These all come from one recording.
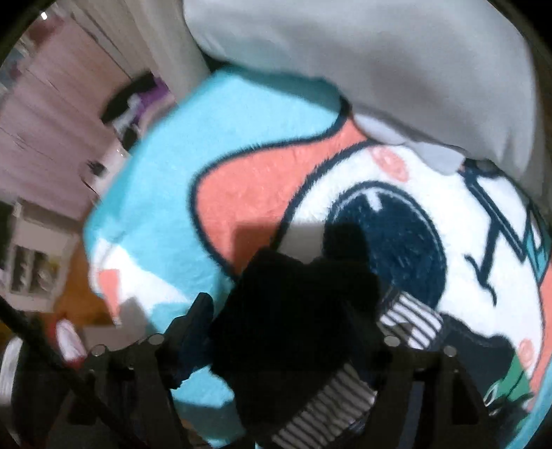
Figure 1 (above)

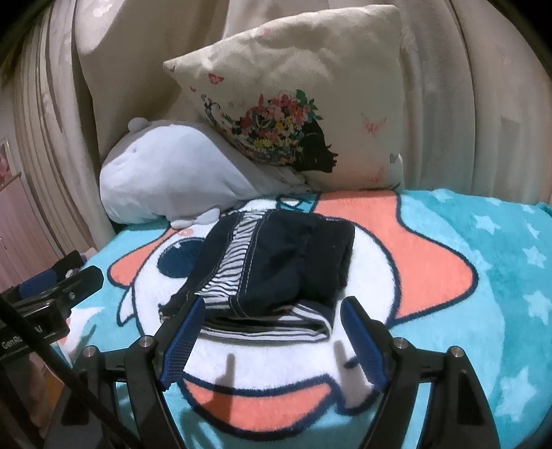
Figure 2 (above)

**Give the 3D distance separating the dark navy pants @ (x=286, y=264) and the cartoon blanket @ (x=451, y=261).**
0.196 metres

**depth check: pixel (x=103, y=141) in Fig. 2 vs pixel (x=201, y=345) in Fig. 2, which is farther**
Pixel (x=103, y=141) in Fig. 2

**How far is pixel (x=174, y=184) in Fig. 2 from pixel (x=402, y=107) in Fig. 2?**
0.382 metres

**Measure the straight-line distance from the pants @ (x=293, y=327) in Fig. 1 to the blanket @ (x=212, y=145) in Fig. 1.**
0.158 metres

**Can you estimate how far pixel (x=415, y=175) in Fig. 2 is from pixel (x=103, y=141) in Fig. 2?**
0.687 metres

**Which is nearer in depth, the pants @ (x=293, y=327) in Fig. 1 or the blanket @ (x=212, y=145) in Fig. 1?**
The pants

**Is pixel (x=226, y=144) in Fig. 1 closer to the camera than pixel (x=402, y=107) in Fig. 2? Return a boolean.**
True

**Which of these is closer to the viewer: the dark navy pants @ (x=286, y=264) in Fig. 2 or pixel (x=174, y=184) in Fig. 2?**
The dark navy pants @ (x=286, y=264) in Fig. 2

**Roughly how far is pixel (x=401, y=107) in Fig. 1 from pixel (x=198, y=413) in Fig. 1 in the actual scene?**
0.280 metres

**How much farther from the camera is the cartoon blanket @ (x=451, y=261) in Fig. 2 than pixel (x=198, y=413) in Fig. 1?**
0.071 metres

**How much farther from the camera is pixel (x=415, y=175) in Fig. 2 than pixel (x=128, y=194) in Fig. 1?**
0.152 metres

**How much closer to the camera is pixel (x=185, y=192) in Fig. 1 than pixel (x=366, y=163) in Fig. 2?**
0.144 metres

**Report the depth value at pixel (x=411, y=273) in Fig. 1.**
0.118 metres

